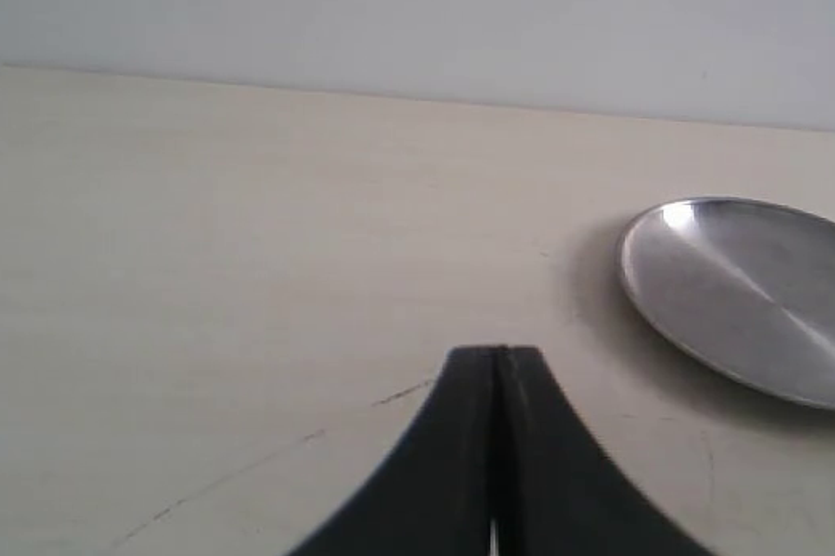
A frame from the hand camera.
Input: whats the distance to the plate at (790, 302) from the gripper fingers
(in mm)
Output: 401 mm
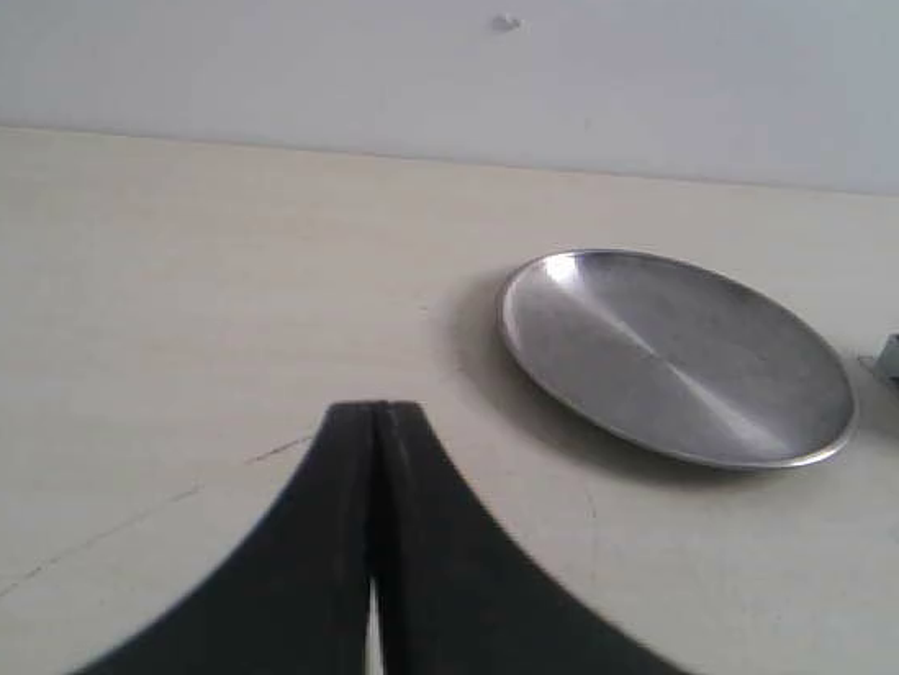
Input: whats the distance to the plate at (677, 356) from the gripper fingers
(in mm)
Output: 401 mm
